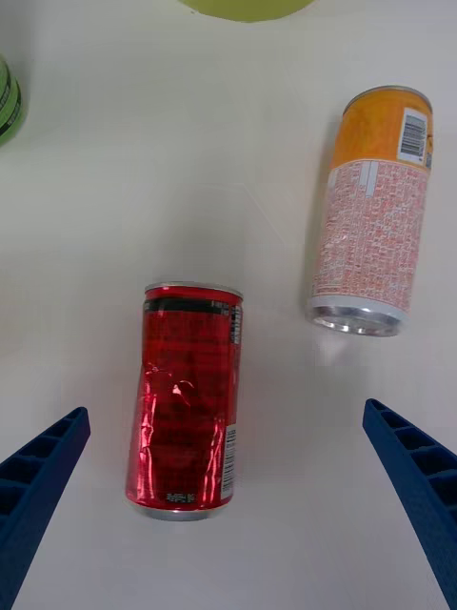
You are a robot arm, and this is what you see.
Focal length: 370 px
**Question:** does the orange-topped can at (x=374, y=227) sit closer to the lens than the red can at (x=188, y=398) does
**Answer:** no

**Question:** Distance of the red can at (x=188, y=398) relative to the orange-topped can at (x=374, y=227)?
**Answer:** Around 127 mm, point to point.

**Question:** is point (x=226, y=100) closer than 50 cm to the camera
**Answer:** yes

